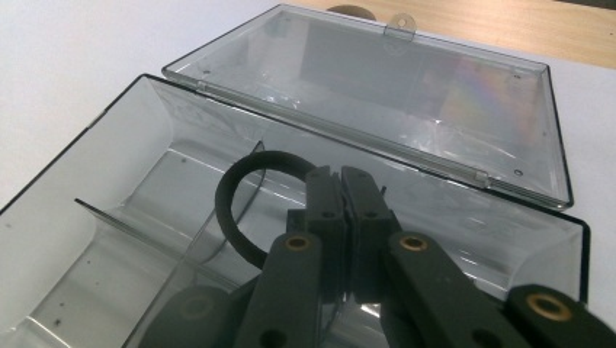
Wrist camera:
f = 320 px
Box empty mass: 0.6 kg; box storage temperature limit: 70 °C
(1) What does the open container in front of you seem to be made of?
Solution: It seems to be made of clear, slightly smoky plastic.
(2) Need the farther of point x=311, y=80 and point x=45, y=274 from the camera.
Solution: point x=311, y=80
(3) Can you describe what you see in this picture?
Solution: My dark gripper is reaching into an open, see-through divided box, with a black ring at its fingertips and the lid folded back on a white surface.
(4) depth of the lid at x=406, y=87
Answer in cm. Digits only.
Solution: 18.8
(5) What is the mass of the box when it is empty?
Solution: 0.6 kg
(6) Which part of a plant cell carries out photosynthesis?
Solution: The chloroplast
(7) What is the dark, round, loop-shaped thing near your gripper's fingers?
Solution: It is a black ring, though its exact purpose isn't clear.
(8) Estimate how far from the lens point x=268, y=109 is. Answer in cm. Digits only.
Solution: 13.5
